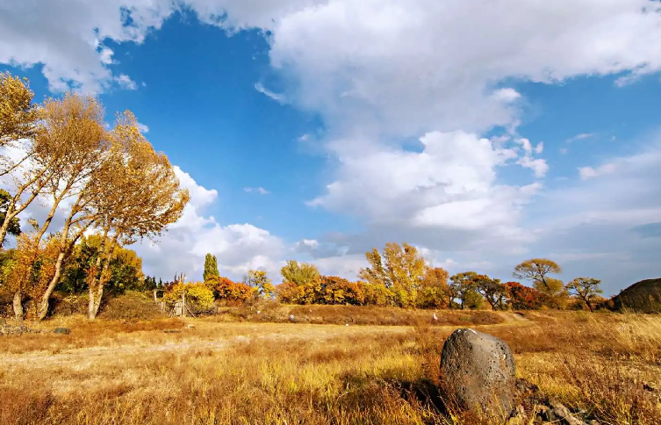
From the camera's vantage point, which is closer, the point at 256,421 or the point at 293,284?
the point at 256,421

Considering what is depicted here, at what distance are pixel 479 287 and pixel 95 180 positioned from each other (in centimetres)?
4875

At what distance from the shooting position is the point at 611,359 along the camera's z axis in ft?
34.8

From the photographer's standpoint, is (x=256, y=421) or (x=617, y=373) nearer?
(x=256, y=421)

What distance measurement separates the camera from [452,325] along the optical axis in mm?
28062

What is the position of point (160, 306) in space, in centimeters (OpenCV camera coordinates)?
(-1414, 763, 2661)

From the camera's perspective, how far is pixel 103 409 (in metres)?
5.42

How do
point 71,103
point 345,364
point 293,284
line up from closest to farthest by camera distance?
point 345,364 → point 71,103 → point 293,284

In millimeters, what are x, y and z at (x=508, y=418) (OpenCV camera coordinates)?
(2252, 2747, 5510)

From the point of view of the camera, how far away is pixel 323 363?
10.8 meters

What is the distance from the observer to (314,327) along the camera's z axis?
1104 inches

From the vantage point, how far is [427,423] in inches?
226

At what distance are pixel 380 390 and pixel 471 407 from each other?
193cm

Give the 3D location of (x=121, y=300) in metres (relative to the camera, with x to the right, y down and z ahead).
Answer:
(-16.11, 6.77, 24.27)

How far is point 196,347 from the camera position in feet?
46.2

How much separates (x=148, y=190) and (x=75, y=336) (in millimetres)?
10598

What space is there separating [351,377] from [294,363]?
2073 millimetres

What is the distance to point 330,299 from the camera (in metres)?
38.6

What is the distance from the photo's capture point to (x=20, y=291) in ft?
56.3

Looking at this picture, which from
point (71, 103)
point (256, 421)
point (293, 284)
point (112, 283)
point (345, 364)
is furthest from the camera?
point (293, 284)

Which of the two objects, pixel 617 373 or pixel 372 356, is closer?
pixel 617 373

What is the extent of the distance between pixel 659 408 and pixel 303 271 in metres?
41.0

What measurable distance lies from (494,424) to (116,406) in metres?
5.55
